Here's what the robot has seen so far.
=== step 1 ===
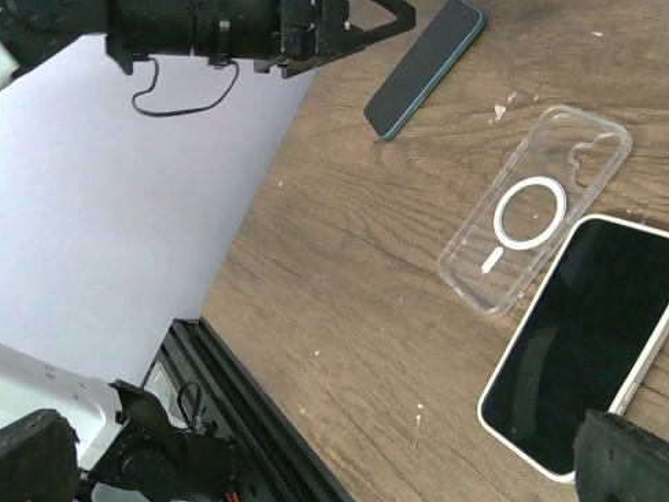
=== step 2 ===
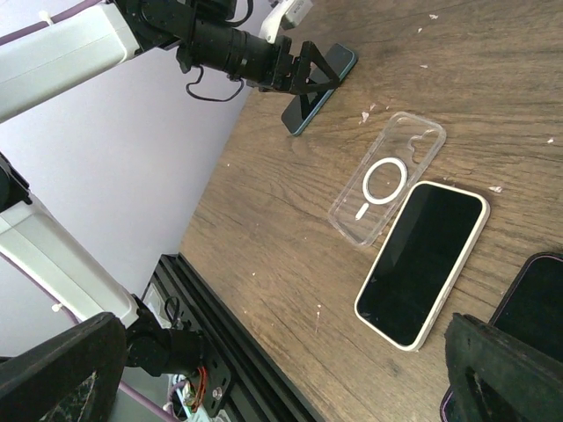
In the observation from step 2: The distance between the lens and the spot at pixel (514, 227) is 27 centimeters.
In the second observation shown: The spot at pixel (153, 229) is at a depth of 76 centimeters.
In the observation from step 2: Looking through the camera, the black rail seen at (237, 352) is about 48 centimeters away.
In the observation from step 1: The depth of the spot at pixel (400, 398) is 41 centimeters.
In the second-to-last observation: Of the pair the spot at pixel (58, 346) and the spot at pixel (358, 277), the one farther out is the spot at pixel (58, 346).
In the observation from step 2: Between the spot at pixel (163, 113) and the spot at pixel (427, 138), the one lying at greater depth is the spot at pixel (163, 113).
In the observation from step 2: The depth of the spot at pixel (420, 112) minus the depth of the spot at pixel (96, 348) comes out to 30 centimeters.
